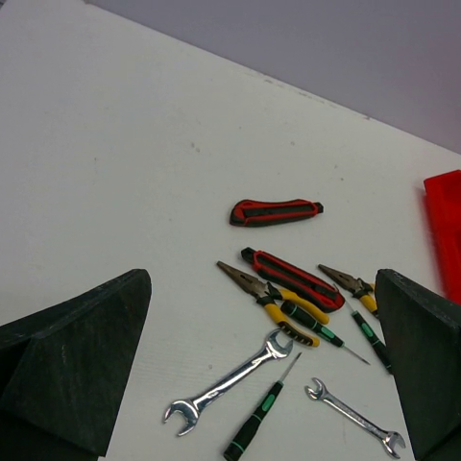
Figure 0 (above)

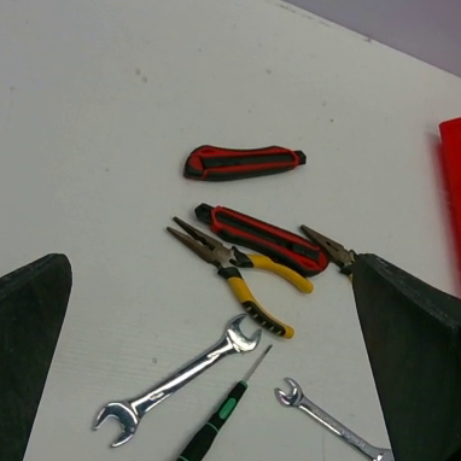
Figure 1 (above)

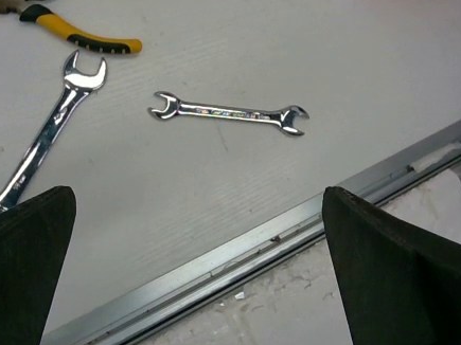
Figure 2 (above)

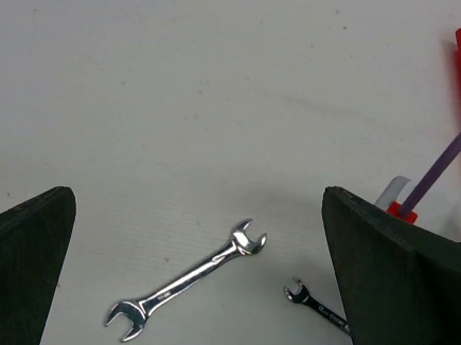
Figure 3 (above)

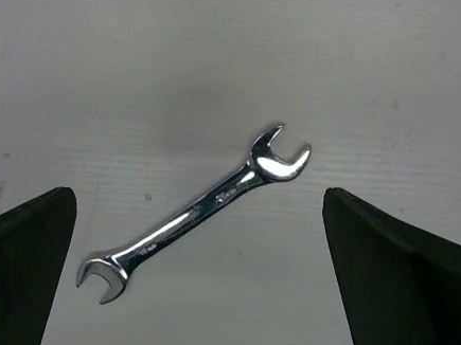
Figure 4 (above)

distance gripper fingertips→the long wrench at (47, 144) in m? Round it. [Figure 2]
0.22 m.
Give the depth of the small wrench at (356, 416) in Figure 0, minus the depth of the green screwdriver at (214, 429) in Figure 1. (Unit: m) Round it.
0.06 m.
